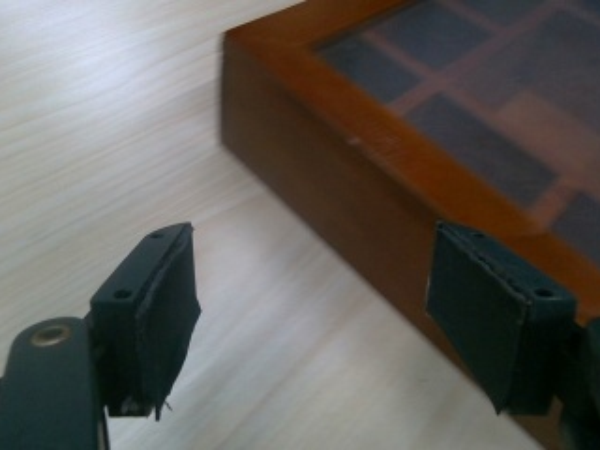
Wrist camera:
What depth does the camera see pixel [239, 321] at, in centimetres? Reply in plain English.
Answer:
The depth of pixel [239, 321] is 15.8 centimetres.
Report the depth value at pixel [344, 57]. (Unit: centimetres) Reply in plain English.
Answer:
Measured from the camera, pixel [344, 57] is 17.9 centimetres away.
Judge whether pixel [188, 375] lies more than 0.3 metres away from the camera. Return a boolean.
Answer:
false
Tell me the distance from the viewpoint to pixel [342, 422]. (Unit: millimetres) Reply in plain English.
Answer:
From the viewpoint of this photo, pixel [342, 422] is 145 millimetres away.
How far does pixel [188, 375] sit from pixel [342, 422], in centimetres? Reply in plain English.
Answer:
The estimated distance from pixel [188, 375] to pixel [342, 422] is 5.7 centimetres.
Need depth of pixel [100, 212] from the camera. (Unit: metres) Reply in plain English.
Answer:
Pixel [100, 212] appears at a camera distance of 0.174 metres.
